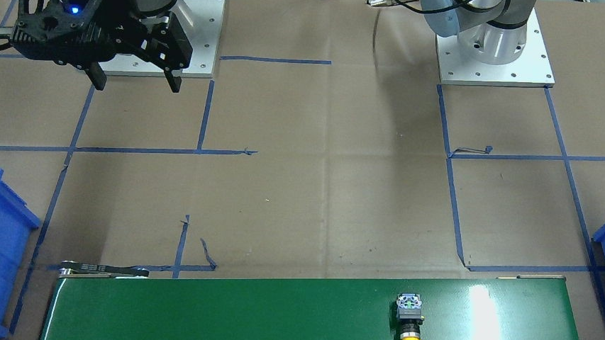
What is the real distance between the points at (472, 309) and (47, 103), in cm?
91.5
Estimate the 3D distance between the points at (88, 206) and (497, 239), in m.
0.746
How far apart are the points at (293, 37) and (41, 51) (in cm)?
74.6
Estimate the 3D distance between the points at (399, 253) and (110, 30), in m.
0.563
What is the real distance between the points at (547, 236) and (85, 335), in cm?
77.4
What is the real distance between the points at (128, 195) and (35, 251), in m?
0.173
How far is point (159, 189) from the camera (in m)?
0.914
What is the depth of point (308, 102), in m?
1.033
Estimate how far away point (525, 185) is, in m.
0.960
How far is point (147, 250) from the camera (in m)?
0.858
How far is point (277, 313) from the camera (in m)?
0.744
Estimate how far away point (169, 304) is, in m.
0.741
